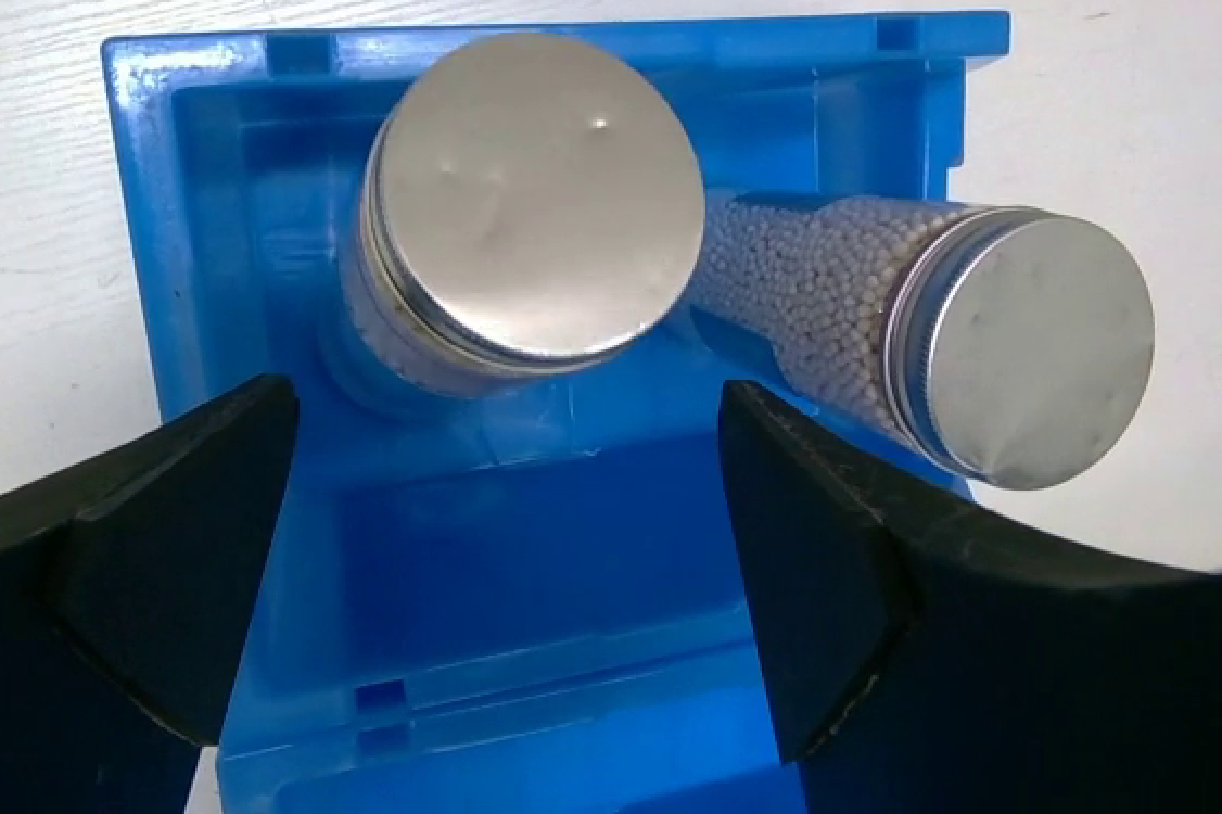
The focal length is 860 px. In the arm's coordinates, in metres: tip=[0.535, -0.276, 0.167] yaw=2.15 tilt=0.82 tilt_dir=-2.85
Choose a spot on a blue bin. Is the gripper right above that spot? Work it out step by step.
Blue bin: at (498, 628)
Going straight down, the gripper lands at: (398, 304)
Error right in the picture ≈ 0.010 m
Error up in the picture ≈ -0.070 m
Picture right, in the arm's axes = (cos(yaw), sin(yaw)) = (cos(2.15), sin(2.15)) = (-0.547, 0.837)
Picture up, in the arm's axes = (-sin(yaw), cos(yaw)) = (-0.837, -0.547)
Move = error right · picture right + error up · picture up = 0.010 · (-0.547, 0.837) + (-0.070) · (-0.837, -0.547) = (0.053, 0.047) m
New position = tip + move = (0.535, -0.276) + (0.053, 0.047) = (0.588, -0.229) m
Distance to move = √(0.053² + 0.047²) = 0.071 m
Lined up (within 0.02 m)? 0.071 ≥ 0.02, so no
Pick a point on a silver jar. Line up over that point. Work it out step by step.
Silver jar: at (979, 335)
Going straight down, the gripper lands at: (398, 304)
Error right in the picture ≈ 0.095 m
Error up in the picture ≈ 0.007 m (as if seen from straight overhead; perspective puts the point's pixel below the landing spot)
Picture right, in the arm's axes = (cos(yaw), sin(yaw)) = (cos(2.15), sin(2.15)) = (-0.547, 0.837)
Picture up, in the arm's axes = (-sin(yaw), cos(yaw)) = (-0.837, -0.547)
Move = error right · picture right + error up · picture up = 0.095 · (-0.547, 0.837) + 0.007 · (-0.837, -0.547) = (-0.058, 0.076) m
New position = tip + move = (0.535, -0.276) + (-0.058, 0.076) = (0.477, -0.200) m
Distance to move = √((-0.058)² + 0.076²) = 0.096 m
Lined up already (within 0.02 m)? 0.096 ≥ 0.02, so no
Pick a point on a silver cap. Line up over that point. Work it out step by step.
Silver cap: at (537, 189)
Going straight down, the gripper lands at: (398, 304)
Error right in the picture ≈ 0.001 m
Error up in the picture ≈ 0.036 m
Picture right, in the arm's axes = (cos(yaw), sin(yaw)) = (cos(2.15), sin(2.15)) = (-0.547, 0.837)
Picture up, in the arm's axes = (-sin(yaw), cos(yaw)) = (-0.837, -0.547)
Move = error right · picture right + error up · picture up = 0.001 · (-0.547, 0.837) + 0.036 · (-0.837, -0.547) = (-0.031, -0.019) m
New position = tip + move = (0.535, -0.276) + (-0.031, -0.019) = (0.504, -0.295) m
Distance to move = √((-0.031)² + (-0.019)²) = 0.036 m
Lined up already (within 0.02 m)? 0.036 ≥ 0.02, so no
